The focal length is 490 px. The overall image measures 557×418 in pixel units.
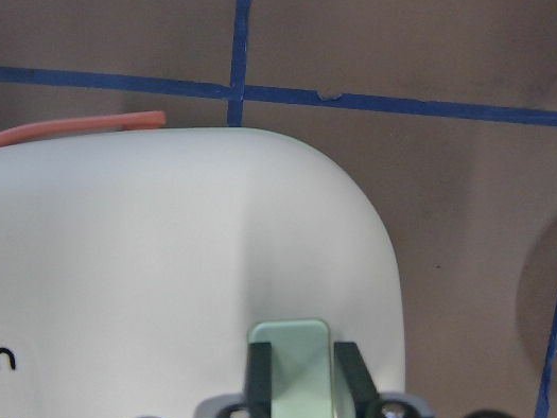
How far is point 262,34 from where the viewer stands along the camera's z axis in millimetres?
318

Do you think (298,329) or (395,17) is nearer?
(298,329)

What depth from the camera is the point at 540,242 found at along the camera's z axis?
0.344m

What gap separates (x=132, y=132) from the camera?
18.0cm

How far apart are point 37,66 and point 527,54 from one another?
325 millimetres

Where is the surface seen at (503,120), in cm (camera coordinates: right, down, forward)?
(15.0, -5.9, 32.9)

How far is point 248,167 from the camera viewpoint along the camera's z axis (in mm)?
161

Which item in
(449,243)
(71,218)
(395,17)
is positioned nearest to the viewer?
(71,218)

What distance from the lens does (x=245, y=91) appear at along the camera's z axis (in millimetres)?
325

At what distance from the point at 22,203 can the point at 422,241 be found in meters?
0.262

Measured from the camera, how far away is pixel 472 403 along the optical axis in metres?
0.365

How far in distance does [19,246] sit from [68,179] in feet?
0.088

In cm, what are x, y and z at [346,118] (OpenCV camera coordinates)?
(4.6, -6.1, 32.8)

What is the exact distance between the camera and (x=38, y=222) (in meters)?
0.159

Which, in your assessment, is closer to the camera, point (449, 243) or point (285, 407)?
point (285, 407)

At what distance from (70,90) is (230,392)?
0.247 m

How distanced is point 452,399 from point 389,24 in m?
0.269

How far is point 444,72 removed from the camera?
32.3cm

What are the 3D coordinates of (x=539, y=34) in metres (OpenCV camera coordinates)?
(0.170, -0.114, 0.318)

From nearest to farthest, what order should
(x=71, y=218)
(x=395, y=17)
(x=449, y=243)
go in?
(x=71, y=218)
(x=395, y=17)
(x=449, y=243)

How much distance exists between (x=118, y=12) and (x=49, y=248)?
0.699 feet

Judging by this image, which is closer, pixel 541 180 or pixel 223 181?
pixel 223 181

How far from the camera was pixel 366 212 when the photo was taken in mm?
174
